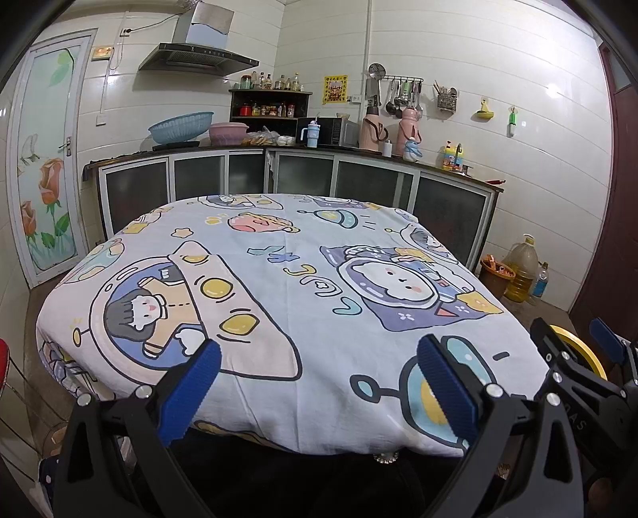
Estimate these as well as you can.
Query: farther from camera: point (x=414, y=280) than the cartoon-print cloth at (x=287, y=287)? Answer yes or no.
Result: yes
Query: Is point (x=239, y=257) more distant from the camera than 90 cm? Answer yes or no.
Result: no
